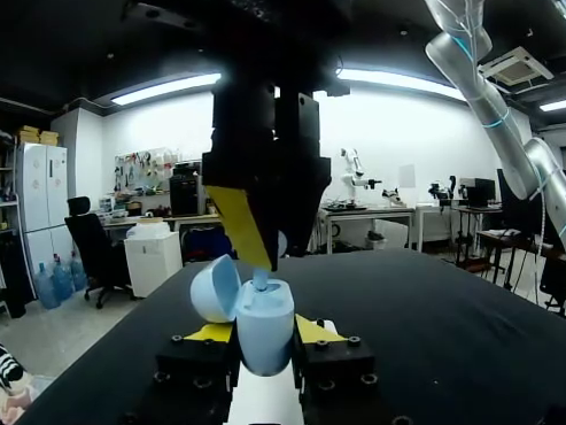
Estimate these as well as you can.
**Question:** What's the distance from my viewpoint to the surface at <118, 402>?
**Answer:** It's about 0.138 metres away.

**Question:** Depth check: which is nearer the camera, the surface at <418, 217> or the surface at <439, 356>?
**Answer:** The surface at <439, 356>, I think.

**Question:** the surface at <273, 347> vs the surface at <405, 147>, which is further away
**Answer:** Probably the surface at <405, 147>.

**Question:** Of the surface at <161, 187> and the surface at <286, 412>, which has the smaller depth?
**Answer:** It looks like the surface at <286, 412> is nearer.

